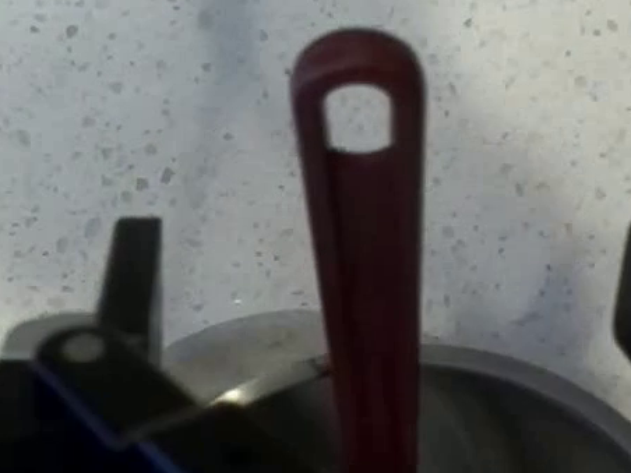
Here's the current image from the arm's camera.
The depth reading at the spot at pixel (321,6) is 317 millimeters.
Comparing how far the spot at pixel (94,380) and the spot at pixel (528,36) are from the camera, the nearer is the spot at pixel (94,380).
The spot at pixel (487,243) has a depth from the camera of 339 millimeters.
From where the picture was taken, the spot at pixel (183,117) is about 308 millimeters away.
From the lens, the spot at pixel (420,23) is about 327 millimeters away.
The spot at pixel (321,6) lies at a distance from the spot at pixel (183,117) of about 56 millimeters.
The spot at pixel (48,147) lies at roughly 297 millimeters from the camera.
